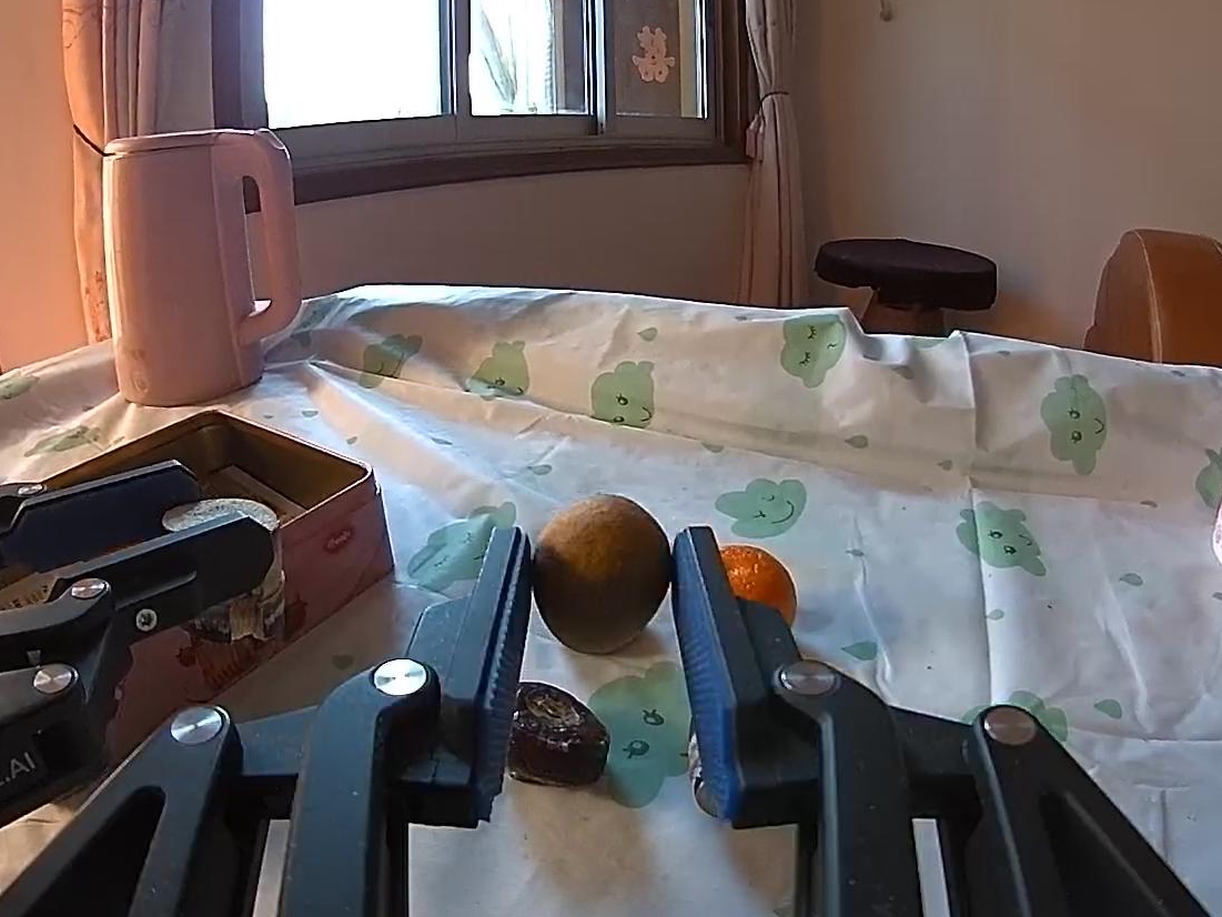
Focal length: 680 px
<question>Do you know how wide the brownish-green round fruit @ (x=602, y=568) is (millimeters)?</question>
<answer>~24 mm</answer>
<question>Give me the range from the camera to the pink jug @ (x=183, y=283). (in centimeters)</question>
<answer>~46 cm</answer>
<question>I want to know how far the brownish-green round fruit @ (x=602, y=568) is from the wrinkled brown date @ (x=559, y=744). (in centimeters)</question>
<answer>~9 cm</answer>
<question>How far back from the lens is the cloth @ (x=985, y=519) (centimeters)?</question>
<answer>~30 cm</answer>
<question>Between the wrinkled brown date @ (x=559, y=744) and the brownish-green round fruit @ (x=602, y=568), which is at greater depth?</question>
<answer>the wrinkled brown date</answer>
